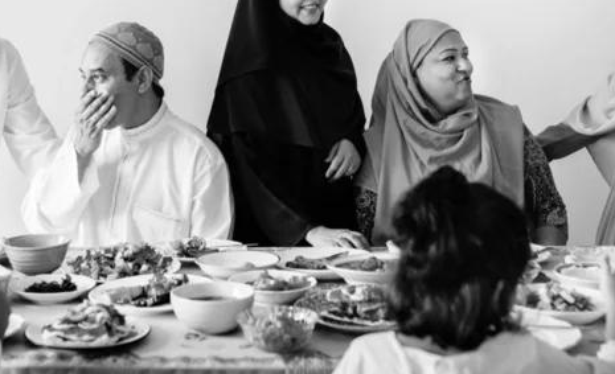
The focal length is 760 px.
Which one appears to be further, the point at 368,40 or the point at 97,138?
the point at 368,40

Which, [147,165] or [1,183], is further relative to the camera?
[1,183]

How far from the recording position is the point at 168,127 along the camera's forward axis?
263cm

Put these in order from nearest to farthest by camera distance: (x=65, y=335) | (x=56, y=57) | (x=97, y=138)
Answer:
1. (x=65, y=335)
2. (x=97, y=138)
3. (x=56, y=57)

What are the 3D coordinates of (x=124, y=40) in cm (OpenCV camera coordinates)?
(-61, -49, 248)

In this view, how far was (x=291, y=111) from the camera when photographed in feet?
9.34

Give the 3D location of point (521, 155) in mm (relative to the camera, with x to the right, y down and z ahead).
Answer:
(787, -117, 2823)

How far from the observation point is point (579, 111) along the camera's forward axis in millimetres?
3253

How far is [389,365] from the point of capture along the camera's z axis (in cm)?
108

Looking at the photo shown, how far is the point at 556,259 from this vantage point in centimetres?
210

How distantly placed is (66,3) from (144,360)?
8.56 feet

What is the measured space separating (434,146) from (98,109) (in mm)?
1218

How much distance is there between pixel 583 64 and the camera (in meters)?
3.87

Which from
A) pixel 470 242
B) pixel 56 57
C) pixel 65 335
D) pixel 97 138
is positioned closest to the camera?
pixel 470 242

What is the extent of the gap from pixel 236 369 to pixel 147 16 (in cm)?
261

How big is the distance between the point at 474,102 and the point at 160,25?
1.56 metres

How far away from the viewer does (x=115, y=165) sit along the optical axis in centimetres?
257

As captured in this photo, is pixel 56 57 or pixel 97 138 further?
pixel 56 57

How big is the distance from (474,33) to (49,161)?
2194 mm

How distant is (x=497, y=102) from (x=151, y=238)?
1.42m

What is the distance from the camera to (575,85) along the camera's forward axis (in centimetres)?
388

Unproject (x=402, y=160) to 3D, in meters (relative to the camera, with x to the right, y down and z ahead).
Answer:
(0.35, -0.10, 2.81)

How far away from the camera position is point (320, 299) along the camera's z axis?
1588 millimetres
